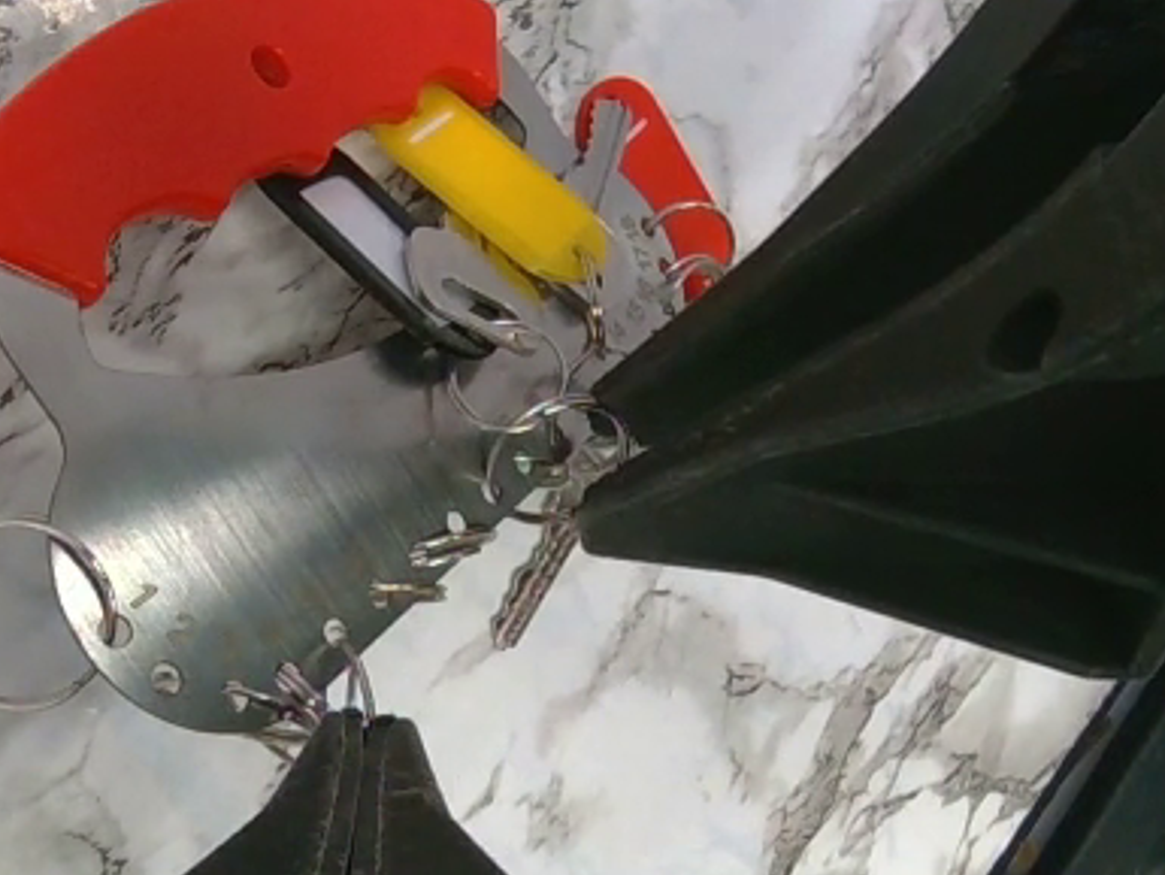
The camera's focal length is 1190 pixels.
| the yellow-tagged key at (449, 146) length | 3.8 cm |
